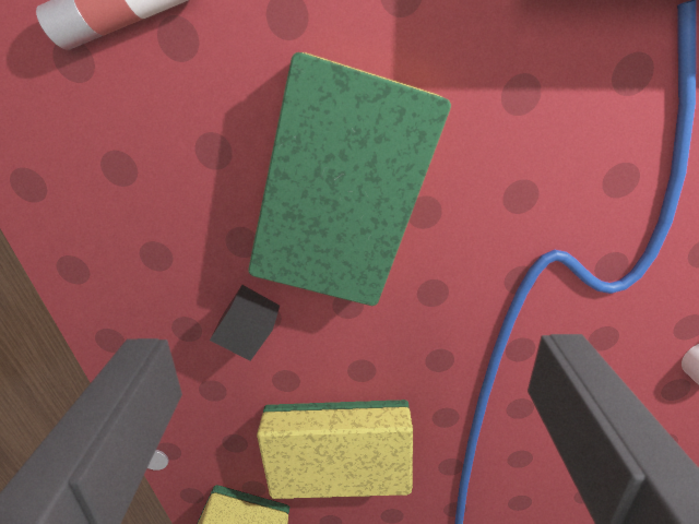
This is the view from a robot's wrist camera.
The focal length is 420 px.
> At what distance from the camera does the battery at (93, 18) appear? In cm, please. Return JSON.
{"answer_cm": 17.6}
> Depth reading at the block at (246, 323)? In cm, please. Return JSON.
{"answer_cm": 23.2}
> Let me know whether the sponge at (343, 178) is farther from the camera than 10 centimetres. Return JSON.
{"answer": true}
> which of the spot at (377, 201) and the coin at (158, 461) does the camera see from farther away
Return JSON.
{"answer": "coin at (158, 461)"}
> What is the distance between the camera and the spot at (247, 463)? In cm, please. Return JSON.
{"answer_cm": 32.1}
